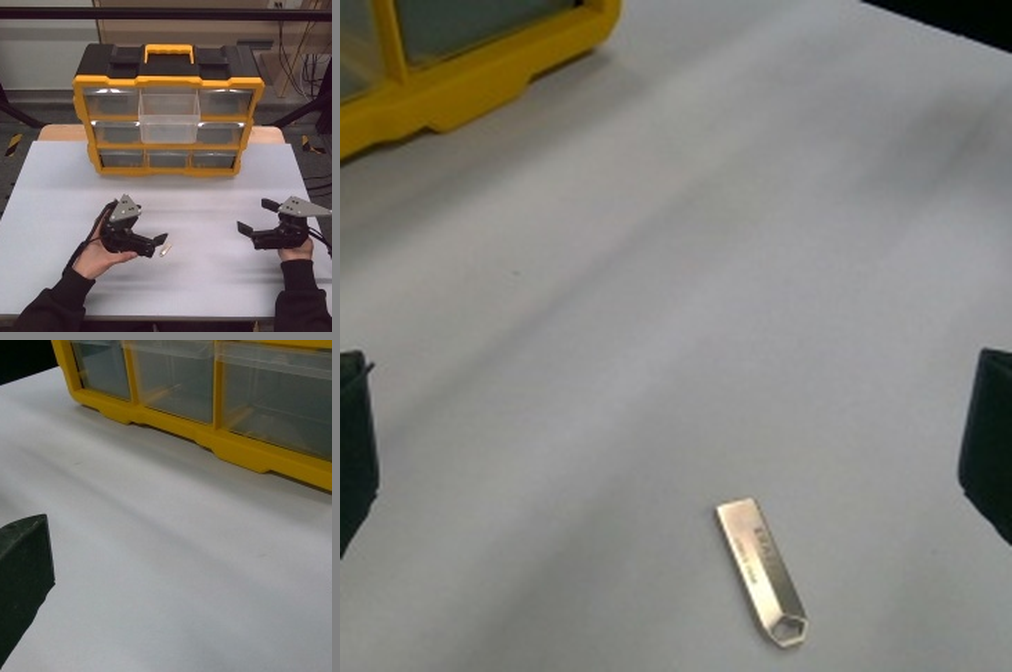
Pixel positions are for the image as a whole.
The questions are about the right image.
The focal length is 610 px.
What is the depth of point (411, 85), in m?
0.260
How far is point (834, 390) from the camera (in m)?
0.204
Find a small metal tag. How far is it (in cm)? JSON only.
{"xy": [761, 570], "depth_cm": 16.2}
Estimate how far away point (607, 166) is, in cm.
27.4
